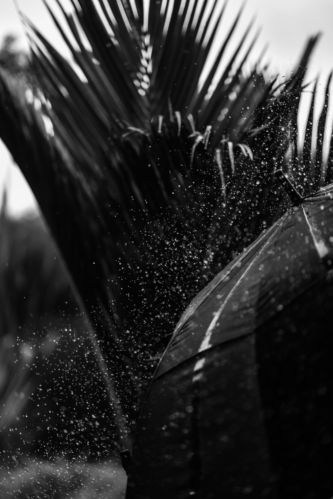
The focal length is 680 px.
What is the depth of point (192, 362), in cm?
78.0
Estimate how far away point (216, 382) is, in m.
0.730
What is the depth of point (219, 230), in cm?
123.3
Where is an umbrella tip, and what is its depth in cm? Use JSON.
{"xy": [288, 187], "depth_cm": 93.8}
